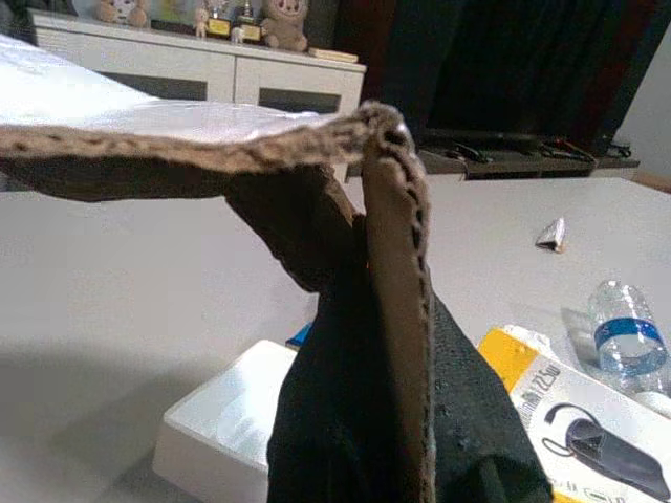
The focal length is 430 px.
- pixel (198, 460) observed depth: 21.6 cm
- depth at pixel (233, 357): 32.2 cm
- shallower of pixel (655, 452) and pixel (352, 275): Pixel (352, 275)
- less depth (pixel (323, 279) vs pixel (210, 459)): Pixel (323, 279)
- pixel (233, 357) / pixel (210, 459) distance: 11.2 cm
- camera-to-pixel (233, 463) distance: 21.1 cm
